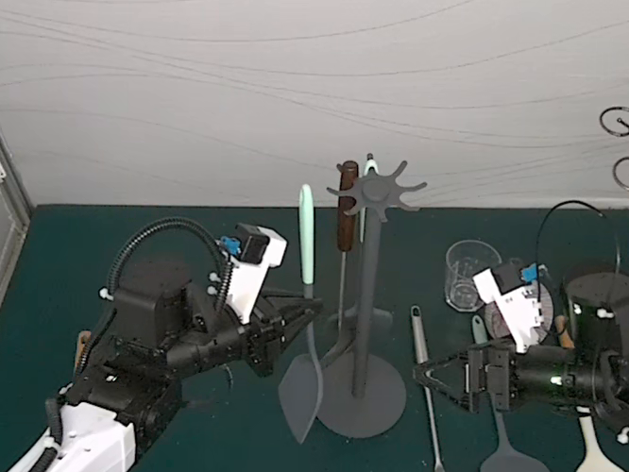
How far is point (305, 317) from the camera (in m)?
0.755
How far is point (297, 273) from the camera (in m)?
0.729
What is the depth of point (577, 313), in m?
0.616
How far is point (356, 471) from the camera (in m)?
0.921
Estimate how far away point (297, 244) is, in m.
0.715
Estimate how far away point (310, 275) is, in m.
0.731
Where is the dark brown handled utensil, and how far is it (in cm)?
(347, 169), 70.8 cm
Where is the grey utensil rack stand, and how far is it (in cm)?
(346, 383), 99.4 cm
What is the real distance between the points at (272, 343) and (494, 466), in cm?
40.7
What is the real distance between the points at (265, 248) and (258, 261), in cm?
1.5
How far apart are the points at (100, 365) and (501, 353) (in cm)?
37.6
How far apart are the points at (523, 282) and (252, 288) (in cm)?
26.8
